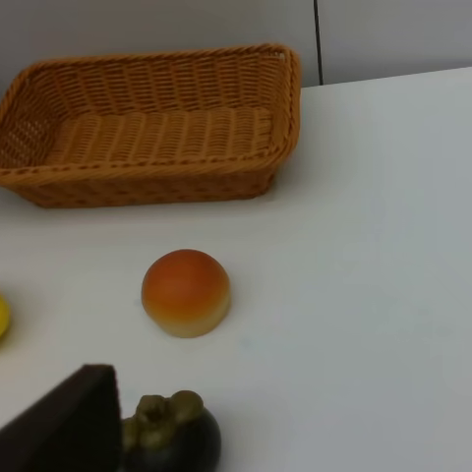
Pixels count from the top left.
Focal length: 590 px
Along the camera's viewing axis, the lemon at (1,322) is 45 cm out.
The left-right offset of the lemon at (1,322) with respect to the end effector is 23 cm to the left.
